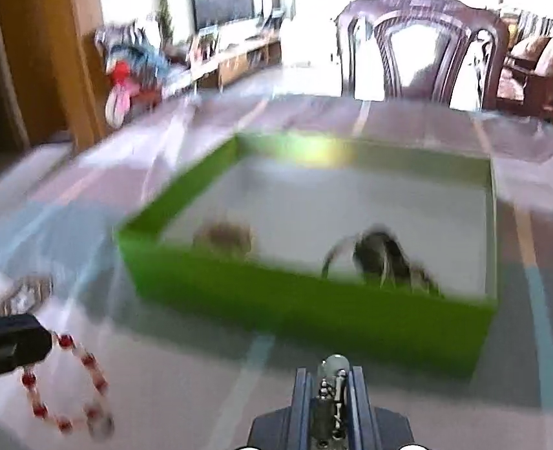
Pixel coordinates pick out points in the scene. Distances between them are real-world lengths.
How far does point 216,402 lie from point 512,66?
112.50 inches

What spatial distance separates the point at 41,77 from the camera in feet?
10.318

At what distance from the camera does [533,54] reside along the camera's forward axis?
95.88 inches

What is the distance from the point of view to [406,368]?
0.793 feet

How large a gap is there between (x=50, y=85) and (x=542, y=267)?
395.8 cm

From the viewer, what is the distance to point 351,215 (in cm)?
39.7

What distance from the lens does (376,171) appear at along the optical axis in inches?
15.48

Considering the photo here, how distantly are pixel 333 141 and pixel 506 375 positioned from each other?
27.3 centimetres

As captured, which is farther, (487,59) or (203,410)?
(487,59)

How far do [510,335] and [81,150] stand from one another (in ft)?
12.088

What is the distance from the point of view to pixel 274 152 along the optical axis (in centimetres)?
43.3

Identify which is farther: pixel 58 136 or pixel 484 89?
pixel 58 136

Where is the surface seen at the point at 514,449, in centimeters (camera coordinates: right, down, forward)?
(14.0, 13.2, 17.8)

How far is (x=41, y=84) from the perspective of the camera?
3181mm

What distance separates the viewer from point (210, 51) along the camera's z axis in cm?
376.1

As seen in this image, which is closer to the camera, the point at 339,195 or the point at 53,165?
the point at 339,195

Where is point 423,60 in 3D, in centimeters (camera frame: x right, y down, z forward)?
(36.1, -43.7, 91.9)
